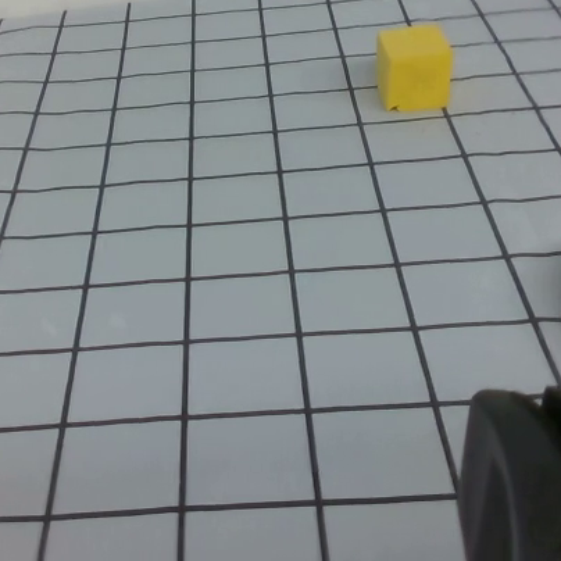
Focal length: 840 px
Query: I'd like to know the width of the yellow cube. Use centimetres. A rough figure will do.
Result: 4 cm
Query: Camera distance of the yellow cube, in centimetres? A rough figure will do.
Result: 48 cm
